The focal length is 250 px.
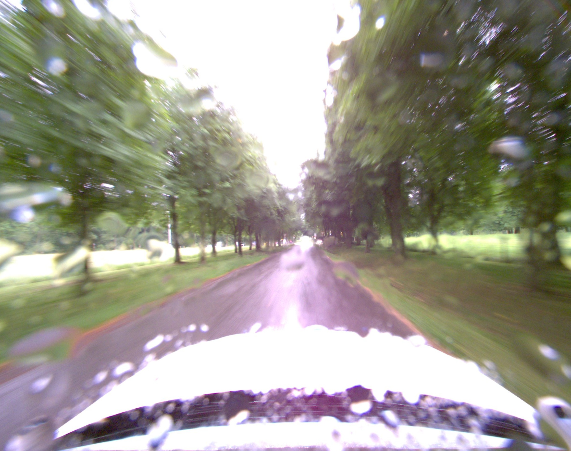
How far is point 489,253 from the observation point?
1519cm

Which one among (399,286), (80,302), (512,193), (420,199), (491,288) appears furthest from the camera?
(420,199)

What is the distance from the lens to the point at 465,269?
10.0 meters

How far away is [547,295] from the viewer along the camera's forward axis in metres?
5.74

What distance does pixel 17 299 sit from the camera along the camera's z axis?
1012 centimetres

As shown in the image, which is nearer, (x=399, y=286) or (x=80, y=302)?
(x=80, y=302)

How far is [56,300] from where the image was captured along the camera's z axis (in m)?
8.34

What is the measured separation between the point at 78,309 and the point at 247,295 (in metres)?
4.61

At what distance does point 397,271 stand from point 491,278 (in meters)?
3.89

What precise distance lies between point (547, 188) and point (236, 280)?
13852 millimetres

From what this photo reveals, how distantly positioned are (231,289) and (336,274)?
463 cm

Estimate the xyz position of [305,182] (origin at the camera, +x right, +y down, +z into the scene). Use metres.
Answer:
(1.43, -2.90, 17.05)

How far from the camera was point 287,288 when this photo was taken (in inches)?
294

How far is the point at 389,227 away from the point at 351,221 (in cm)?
2514

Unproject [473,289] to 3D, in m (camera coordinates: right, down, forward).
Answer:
(5.70, 1.93, 7.07)

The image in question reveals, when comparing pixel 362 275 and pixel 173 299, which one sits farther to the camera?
pixel 362 275

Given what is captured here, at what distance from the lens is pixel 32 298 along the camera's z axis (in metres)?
9.58

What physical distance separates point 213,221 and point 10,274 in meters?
17.9

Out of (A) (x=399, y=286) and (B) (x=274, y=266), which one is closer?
(A) (x=399, y=286)

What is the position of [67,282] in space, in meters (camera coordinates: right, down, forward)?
(-11.90, 3.14, 14.26)

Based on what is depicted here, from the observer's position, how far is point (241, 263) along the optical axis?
16.5 m

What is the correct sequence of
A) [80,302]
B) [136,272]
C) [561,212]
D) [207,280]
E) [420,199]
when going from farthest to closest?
[420,199] → [136,272] → [561,212] → [207,280] → [80,302]

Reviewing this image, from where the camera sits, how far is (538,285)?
240 inches
